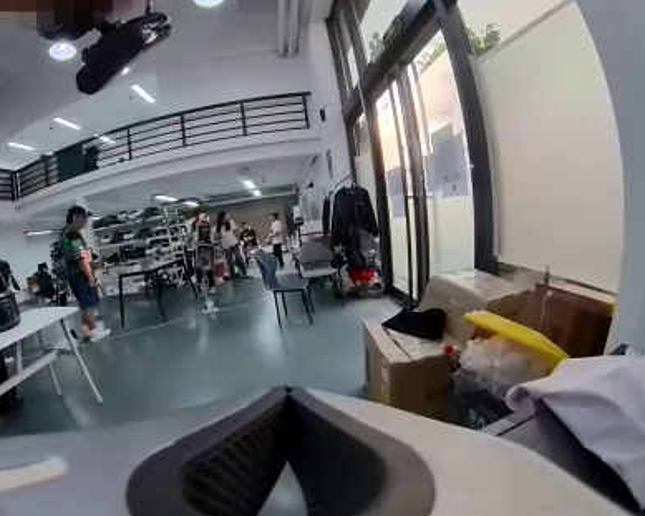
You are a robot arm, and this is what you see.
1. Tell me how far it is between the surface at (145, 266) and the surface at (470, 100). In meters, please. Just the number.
4.05
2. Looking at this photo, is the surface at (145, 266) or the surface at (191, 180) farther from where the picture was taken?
surface at (191, 180)
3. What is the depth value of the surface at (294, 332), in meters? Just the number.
2.36
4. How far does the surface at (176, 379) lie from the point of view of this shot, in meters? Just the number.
1.62
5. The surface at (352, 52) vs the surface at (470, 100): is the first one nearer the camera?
no
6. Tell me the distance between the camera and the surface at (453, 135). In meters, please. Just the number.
1.61
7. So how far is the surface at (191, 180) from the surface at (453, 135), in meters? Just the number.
5.01
